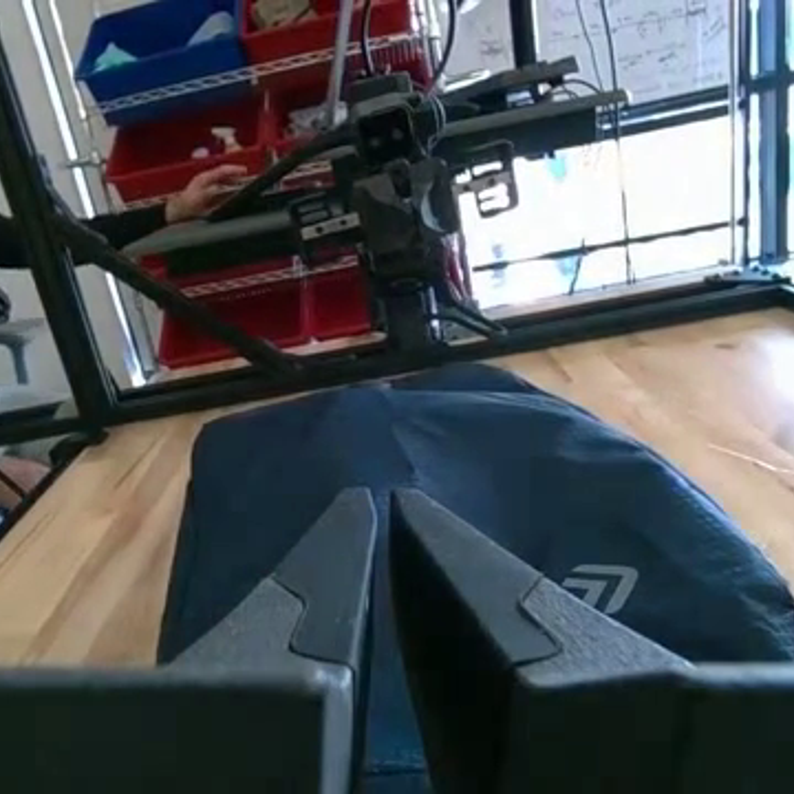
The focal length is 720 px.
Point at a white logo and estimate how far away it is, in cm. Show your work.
Position in the image: (598, 574)
Opposite edges: (578, 567), (627, 597)
Size in pixels = sqrt((627 - 578)^2 + (597 - 567)^2) = 57 px
True size: about 1.8 cm
Depth = focal length * true size / size in pixels = 720 * 1.8 / 57 = 22.7 cm
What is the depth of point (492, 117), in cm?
109.9
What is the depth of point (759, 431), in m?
0.461
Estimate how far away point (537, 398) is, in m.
0.352
